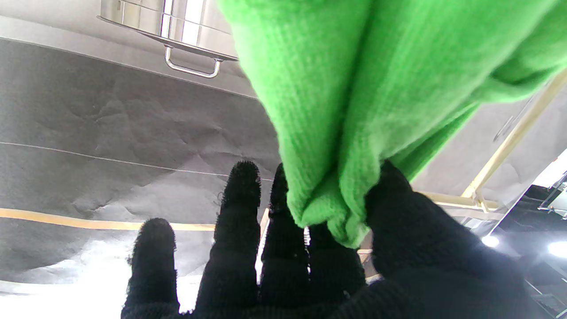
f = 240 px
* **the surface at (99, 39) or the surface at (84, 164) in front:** the surface at (99, 39)
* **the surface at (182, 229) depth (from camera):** 54.6 centimeters
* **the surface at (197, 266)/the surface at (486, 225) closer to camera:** the surface at (197, 266)
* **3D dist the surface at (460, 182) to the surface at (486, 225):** 44.1 centimeters
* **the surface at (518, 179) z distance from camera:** 93.8 centimeters
